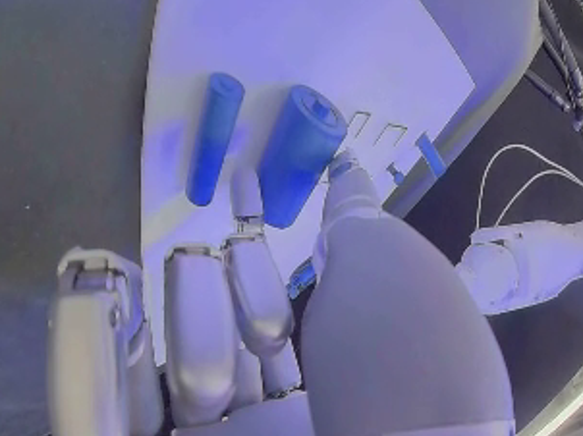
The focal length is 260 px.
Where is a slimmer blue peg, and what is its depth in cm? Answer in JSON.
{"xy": [215, 136], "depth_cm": 9.3}
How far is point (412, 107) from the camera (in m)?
0.212
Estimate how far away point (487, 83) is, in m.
0.323
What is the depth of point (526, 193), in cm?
56.6
